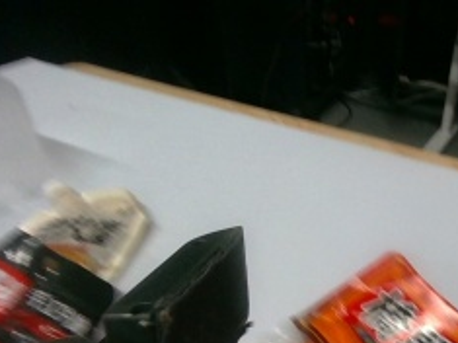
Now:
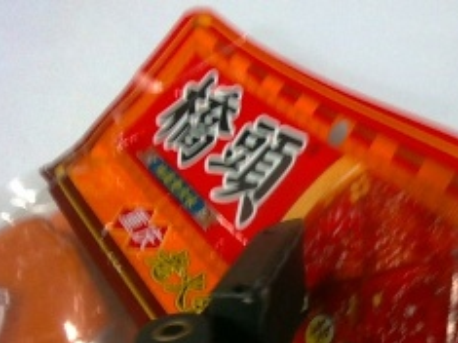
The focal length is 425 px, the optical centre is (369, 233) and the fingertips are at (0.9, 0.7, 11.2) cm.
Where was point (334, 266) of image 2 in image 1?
out of view
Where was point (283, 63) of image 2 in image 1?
[444, 299]
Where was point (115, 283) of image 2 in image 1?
out of view
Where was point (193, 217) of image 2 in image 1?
out of view
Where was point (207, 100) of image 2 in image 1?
[394, 304]
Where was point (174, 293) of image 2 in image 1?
out of view
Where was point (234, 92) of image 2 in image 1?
[411, 306]
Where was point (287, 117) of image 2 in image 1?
[445, 333]
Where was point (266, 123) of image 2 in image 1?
[432, 331]
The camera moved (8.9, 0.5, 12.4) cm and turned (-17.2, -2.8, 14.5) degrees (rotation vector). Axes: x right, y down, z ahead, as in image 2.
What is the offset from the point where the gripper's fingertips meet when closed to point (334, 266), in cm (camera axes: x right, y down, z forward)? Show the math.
In image 1: out of view, so can't triangulate
Estimated depth ≈ 9.6 cm
Right of the camera = (x − centre x) × depth / focal length = (334 − 369) × 9.6 / 425 = -0.8 cm
Down from the camera = (y − centre y) × depth / focal length = (266 − 233) × 9.6 / 425 = 0.7 cm
Offset = (right, down, depth) − fingertips = (-0.8, 0.7, 9.6) − (0.9, 0.7, 11.2) = (-1.7, 0.0, -1.6) cm
If I closed now, would that point be between the fingertips? yes
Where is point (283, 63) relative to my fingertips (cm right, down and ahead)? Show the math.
In image 1: (444, 299)
Lens distortion: small
With the camera's turn undone = (444, 299) rotated by (17.2, 2.8, -14.5) degrees = (464, 148)
Shift in x = 464 − 283 = 181 px
Pixels from centre = 464 − 369 = 95 px
Depth = (focal length × move right − pixels from centre × move ahead) / shift = (425 × 8.9 − 95 × 12.4) / 181 = (3782.5 − 1178) / 181 = 2604.5 / 181 = 14.4 cm
Right of the camera = (x − centre x) × depth / focal length = (283 − 369) × 14.4 / 425 = -2.9 cm
Down from the camera = (y − centre y) × depth / focal length = (63 − 233) × 14.4 / 425 = -5.8 cm
Offset = (right, down, depth) − fingertips = (-2.9, -5.8, 14.4) − (0.9, 0.7, 11.2) = (-3.8, -6.5, 3.2) cm
If I closed now, would that point be between the fingertips? no
